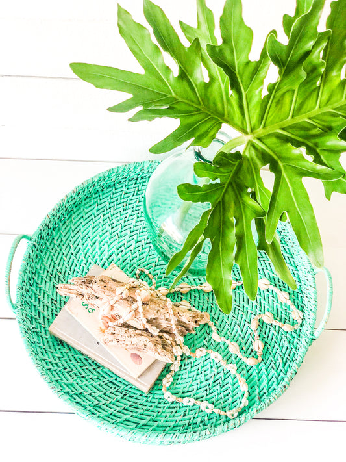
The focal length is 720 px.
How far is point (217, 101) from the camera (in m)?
0.995
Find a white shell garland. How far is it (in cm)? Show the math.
Pixel: (200, 351)
Edge pixels: (105, 303), (261, 353)
Apparent span = √((261 − 105)² + (353 − 303)²) = 164 px
Real span ≈ 26.5 cm
Distance from the camera = focal length × real span / apparent span = 720 × 26.5 / 164 = 116.3 cm
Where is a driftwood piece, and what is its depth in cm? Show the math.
Pixel: (123, 305)
Edge pixels: (60, 284), (205, 322)
Apparent span = √((205 − 60)² + (322 − 284)²) = 150 px
Real span ≈ 23.7 cm
Distance from the camera = focal length × real span / apparent span = 720 × 23.7 / 150 = 113.8 cm
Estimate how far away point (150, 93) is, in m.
0.970
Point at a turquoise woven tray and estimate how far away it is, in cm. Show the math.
Pixel: (128, 245)
Edge pixels: (17, 240), (305, 391)
Apparent span = √((305 − 17)² + (391 − 240)²) = 325 px
Real span ≈ 53.2 cm
Distance from the camera = focal length × real span / apparent span = 720 × 53.2 / 325 = 117.9 cm
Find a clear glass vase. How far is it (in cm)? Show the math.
Pixel: (173, 207)
Edge pixels: (167, 260), (189, 147)
Apparent span = √((189 − 167)² + (260 − 147)²) = 115 px
Real span ≈ 18.2 cm
Distance from the camera = focal length × real span / apparent span = 720 × 18.2 / 115 = 113.9 cm
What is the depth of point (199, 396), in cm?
114.6
